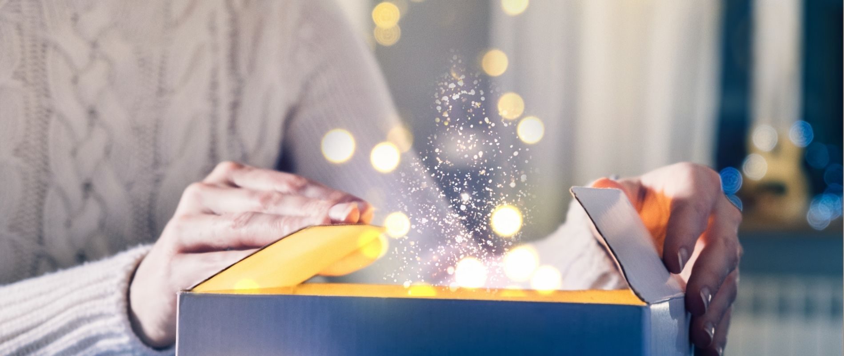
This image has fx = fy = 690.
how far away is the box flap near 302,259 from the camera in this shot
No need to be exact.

0.36 meters

